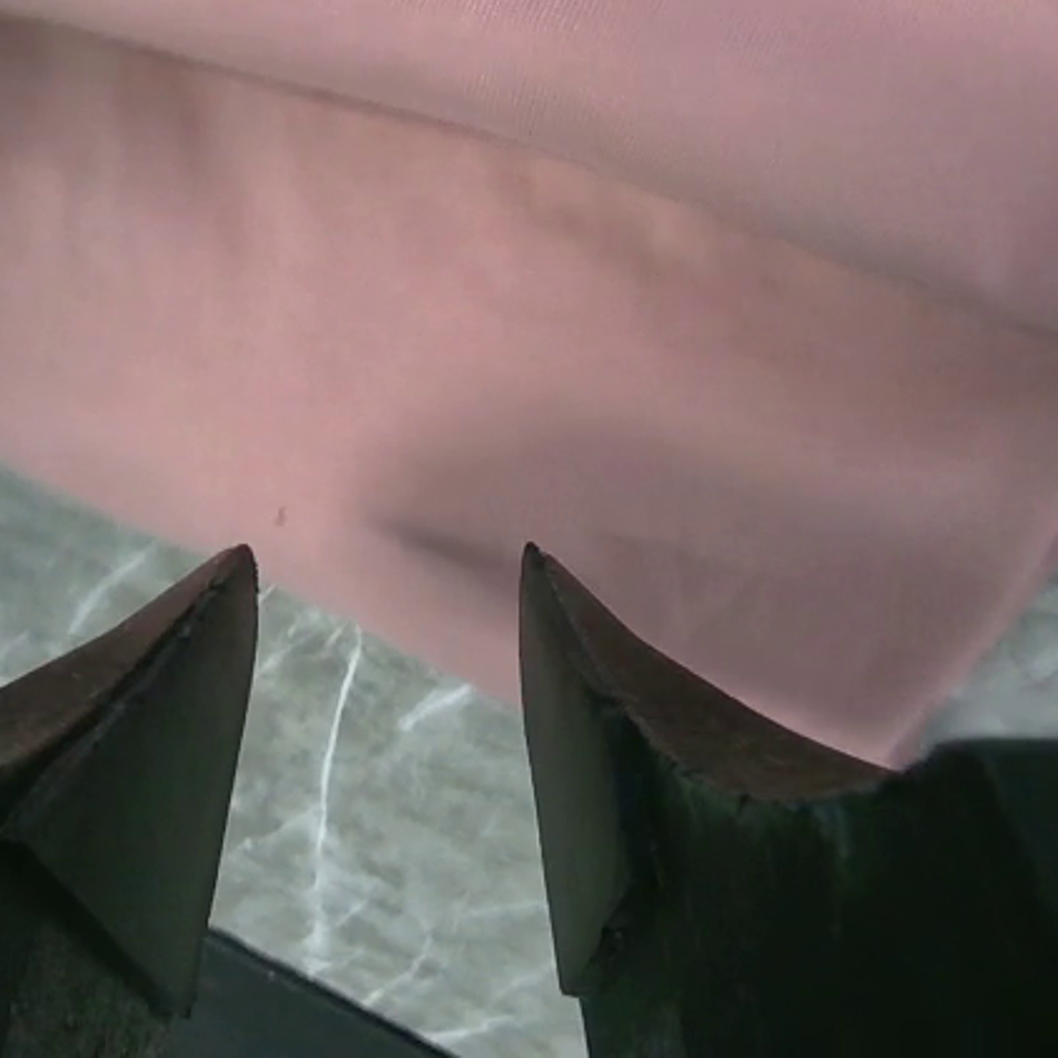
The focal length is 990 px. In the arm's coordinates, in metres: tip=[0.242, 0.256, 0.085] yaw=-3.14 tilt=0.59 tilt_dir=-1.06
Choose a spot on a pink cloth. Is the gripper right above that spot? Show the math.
Pink cloth: pixel (502, 294)
Where the gripper would land: (432, 511)
Offset right in the image ≈ 0.010 m
Offset up in the image ≈ 0.038 m
Image right, in the arm's axes = (cos(yaw), sin(yaw)) = (cos(-3.14), sin(-3.14)) = (-1.000, -0.002)
Image up, in the arm's axes = (-sin(yaw), cos(yaw)) = (0.002, -1.000)
Move = offset right × image right + offset up × image up = 0.010 × (-1.000, -0.002) + 0.038 × (0.002, -1.000) = (-0.010, -0.038) m
New position = tip + move = (0.242, 0.256) + (-0.010, -0.038) = (0.232, 0.218) m
Distance to move = √((-0.010)² + (-0.038)²) = 0.039 m
Lined up (within 0.02 m)? 0.039 ≥ 0.02, so no
